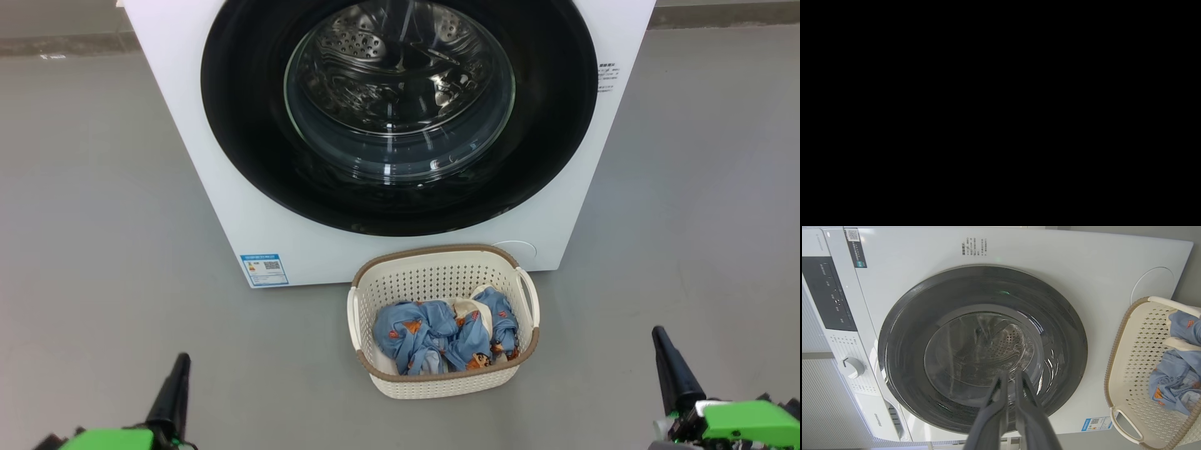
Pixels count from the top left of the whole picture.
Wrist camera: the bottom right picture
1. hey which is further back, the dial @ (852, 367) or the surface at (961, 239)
Probably the dial @ (852, 367).
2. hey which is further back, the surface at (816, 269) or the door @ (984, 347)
Probably the door @ (984, 347).
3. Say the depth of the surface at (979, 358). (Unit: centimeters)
Somewhere near 52.5 centimeters.
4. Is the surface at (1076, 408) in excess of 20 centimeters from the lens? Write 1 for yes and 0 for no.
1
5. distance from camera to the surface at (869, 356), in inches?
Its depth is about 17.5 inches.
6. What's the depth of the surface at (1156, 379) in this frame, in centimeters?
Estimated at 42.6 centimeters.
